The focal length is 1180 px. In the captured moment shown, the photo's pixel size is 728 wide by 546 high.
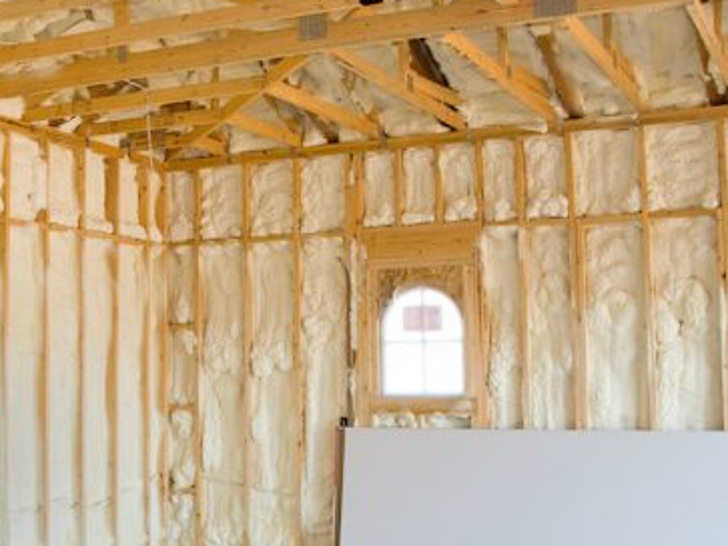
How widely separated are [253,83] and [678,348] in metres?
3.29

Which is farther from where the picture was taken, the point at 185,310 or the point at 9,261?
the point at 185,310

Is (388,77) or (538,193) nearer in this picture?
(388,77)

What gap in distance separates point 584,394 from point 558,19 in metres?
3.29

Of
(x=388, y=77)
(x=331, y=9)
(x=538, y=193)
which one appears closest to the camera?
(x=331, y=9)

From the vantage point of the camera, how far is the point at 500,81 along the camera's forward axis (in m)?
7.24

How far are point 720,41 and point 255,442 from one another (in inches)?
173

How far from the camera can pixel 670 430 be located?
26.3ft

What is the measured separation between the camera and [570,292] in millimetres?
8366

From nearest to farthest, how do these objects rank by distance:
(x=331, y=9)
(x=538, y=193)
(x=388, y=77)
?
1. (x=331, y=9)
2. (x=388, y=77)
3. (x=538, y=193)

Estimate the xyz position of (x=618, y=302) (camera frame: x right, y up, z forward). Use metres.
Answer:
(1.70, -0.20, 8.26)

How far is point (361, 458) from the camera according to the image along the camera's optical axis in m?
8.59

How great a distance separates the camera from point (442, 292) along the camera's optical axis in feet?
28.6

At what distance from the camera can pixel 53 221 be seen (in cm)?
820

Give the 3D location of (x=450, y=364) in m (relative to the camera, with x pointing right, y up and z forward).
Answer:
(0.61, -0.66, 8.68)

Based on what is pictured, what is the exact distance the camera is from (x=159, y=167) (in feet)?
31.4

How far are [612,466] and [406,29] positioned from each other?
11.4 ft

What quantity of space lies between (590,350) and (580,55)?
1986mm

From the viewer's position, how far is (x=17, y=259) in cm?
783

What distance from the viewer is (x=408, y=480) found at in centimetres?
842

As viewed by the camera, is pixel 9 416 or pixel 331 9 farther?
pixel 9 416

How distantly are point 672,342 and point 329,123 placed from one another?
2.91 m

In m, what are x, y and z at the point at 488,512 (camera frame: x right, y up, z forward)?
(0.83, -1.63, 8.17)
